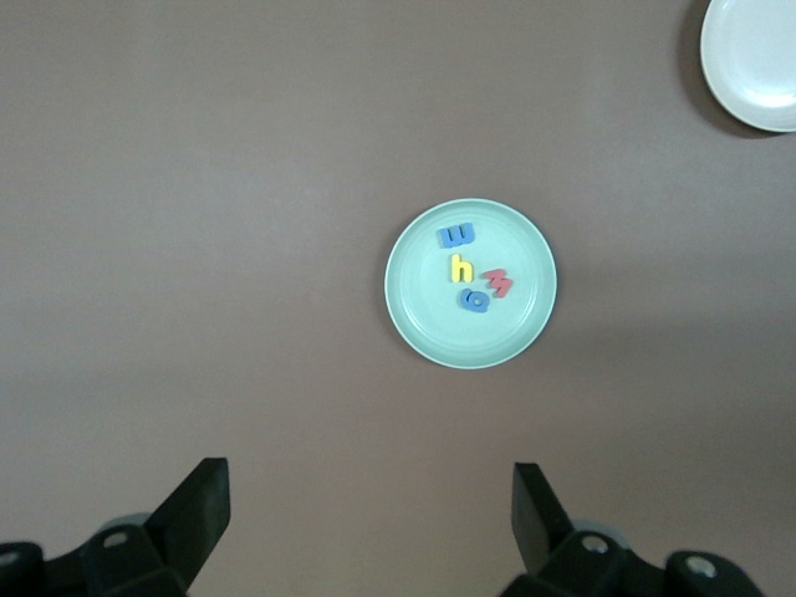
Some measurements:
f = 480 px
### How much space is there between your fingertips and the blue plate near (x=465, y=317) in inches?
17.2 inches.

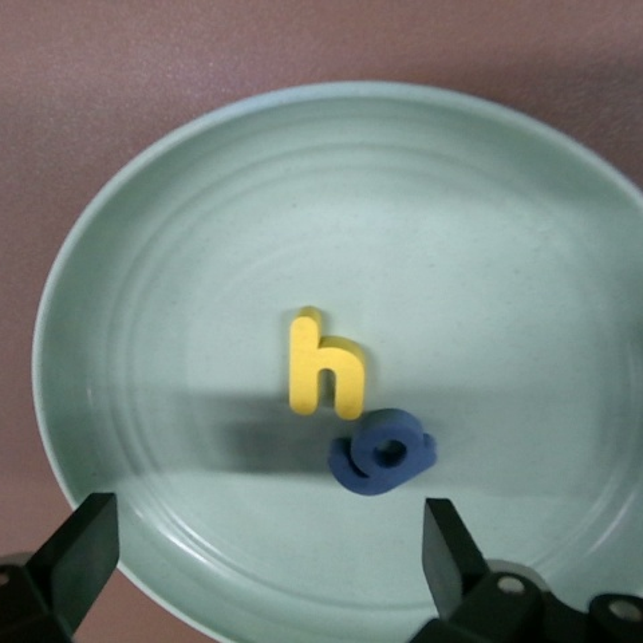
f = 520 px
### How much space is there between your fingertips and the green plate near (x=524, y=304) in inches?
4.0 inches.

